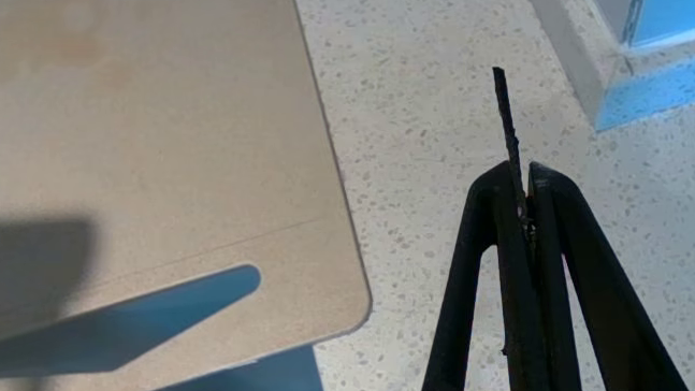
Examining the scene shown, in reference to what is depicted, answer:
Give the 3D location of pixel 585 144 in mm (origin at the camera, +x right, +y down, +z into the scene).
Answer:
(127, -27, 356)

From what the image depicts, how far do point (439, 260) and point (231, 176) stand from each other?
120 mm

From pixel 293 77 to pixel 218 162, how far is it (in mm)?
65

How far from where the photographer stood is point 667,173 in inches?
13.36

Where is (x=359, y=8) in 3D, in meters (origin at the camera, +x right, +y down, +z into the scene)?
(0.008, -0.113, 0.425)

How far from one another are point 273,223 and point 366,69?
107mm

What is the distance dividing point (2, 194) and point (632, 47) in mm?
337

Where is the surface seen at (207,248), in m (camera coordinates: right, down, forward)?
(-0.069, 0.027, 0.362)

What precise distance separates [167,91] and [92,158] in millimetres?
54

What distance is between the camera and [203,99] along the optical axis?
405mm

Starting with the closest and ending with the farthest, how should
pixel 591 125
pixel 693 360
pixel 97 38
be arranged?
pixel 693 360, pixel 591 125, pixel 97 38

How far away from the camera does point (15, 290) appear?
0.370 m

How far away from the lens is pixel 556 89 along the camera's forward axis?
14.65 inches

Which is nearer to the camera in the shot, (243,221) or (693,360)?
(693,360)

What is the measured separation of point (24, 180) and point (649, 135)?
33.6cm

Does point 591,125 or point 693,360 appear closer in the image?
point 693,360

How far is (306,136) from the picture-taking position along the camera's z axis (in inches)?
15.12

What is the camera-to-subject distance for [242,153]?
38.5cm

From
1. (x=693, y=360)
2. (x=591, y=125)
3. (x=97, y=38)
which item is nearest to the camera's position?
(x=693, y=360)

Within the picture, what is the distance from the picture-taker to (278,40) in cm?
41.8

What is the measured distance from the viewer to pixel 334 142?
15.05 inches

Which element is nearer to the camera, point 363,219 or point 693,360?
point 693,360

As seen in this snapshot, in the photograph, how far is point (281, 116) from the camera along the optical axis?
1.287 feet
